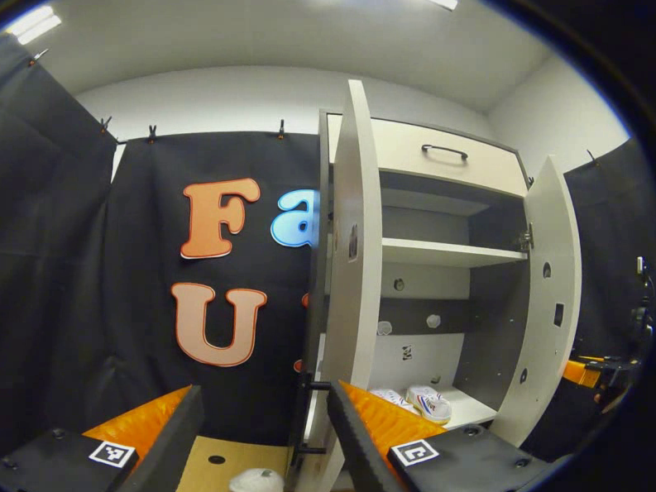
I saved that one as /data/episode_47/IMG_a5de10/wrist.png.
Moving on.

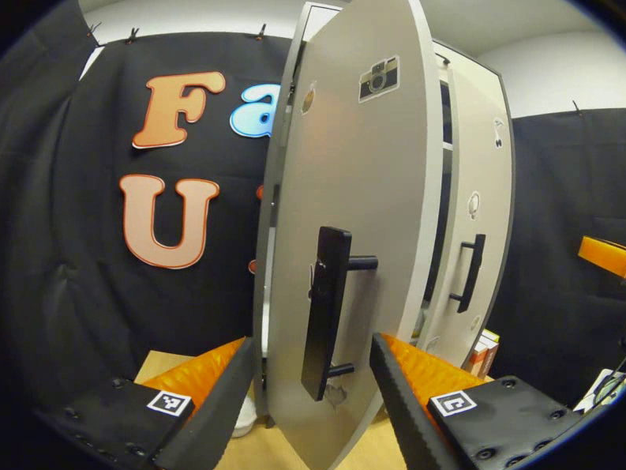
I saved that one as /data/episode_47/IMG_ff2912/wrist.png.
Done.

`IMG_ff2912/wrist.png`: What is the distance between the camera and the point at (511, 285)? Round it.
~78 cm
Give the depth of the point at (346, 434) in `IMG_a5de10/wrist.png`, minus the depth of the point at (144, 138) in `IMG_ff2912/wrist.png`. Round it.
-50 cm
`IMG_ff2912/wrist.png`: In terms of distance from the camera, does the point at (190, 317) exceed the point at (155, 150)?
yes
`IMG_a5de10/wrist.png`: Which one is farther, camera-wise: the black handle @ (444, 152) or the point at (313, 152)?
the point at (313, 152)
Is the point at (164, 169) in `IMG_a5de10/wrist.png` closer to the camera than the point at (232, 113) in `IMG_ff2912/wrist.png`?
no
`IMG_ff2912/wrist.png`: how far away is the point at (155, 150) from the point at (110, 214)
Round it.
~27 cm
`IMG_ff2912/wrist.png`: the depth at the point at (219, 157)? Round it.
~67 cm
